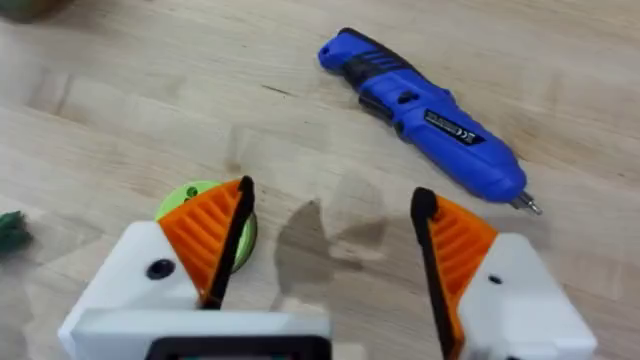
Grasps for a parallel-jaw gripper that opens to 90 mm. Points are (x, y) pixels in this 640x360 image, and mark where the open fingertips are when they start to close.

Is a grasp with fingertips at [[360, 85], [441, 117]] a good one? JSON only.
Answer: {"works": false, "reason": "too_narrow"}

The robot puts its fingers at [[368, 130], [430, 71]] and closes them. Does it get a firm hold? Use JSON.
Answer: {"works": true}

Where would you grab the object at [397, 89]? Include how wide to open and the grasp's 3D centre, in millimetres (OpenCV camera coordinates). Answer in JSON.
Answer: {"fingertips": [[389, 145], [447, 83]], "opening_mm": 75, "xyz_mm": [82, -53, 320]}

